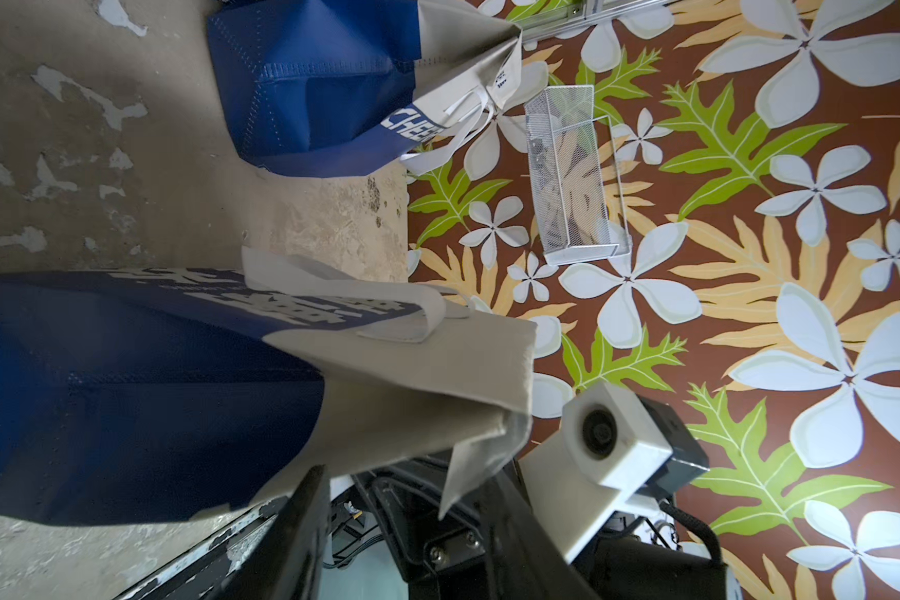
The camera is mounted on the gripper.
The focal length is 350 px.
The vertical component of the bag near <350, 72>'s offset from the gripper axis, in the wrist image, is 110 mm up.
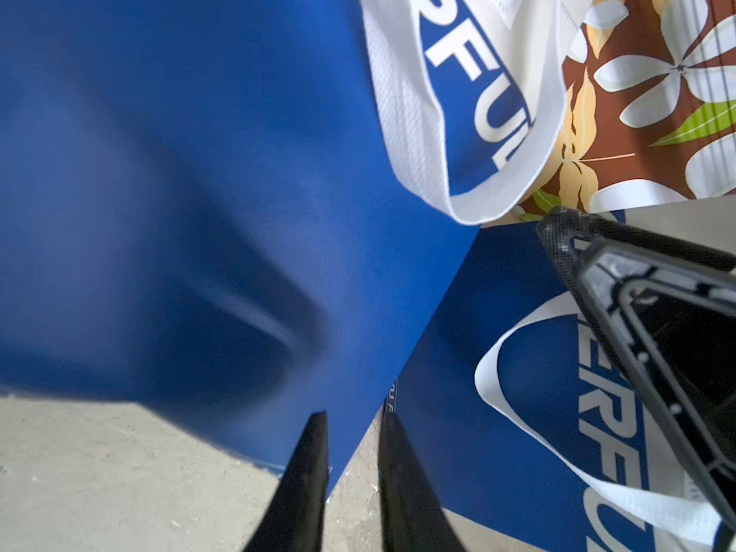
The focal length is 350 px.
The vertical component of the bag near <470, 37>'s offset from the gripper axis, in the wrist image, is 91 mm up.
